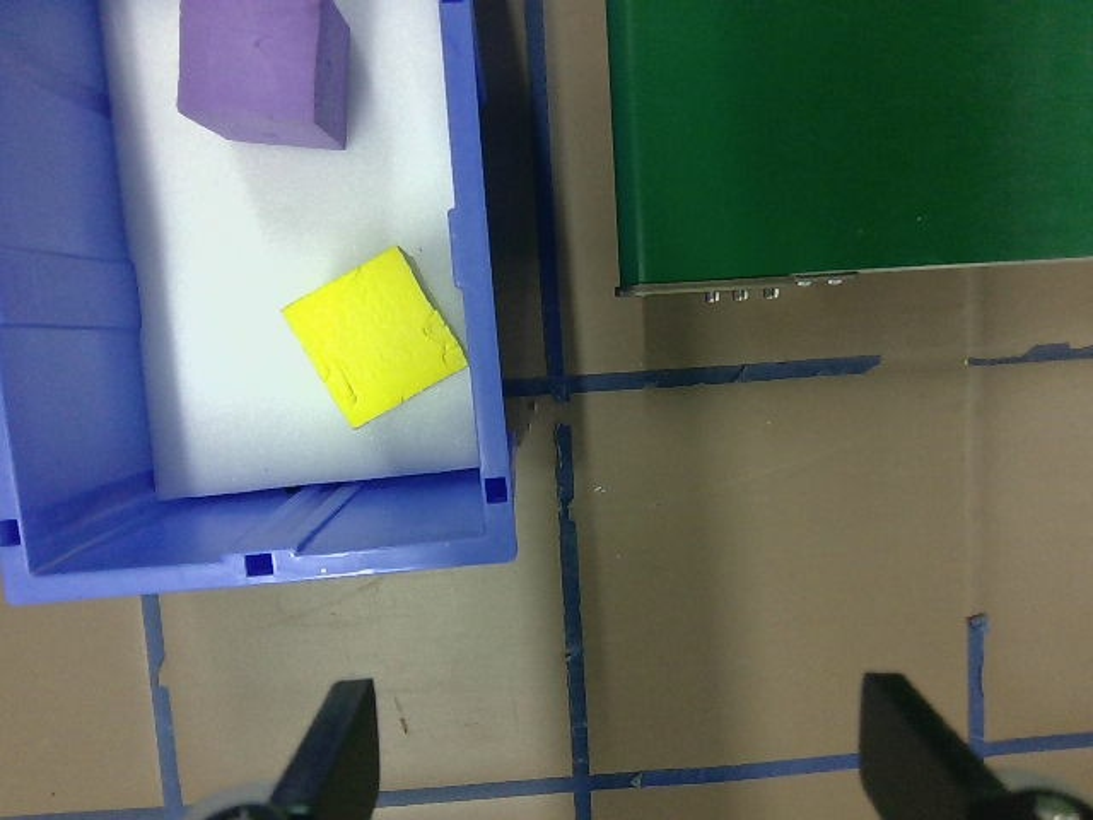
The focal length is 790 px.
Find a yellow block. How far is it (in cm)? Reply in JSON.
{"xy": [373, 337], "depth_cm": 34.6}
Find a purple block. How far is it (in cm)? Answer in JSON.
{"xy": [263, 64], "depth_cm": 33.2}
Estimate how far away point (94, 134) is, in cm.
37.5
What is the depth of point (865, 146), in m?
0.365
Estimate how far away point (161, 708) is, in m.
0.460
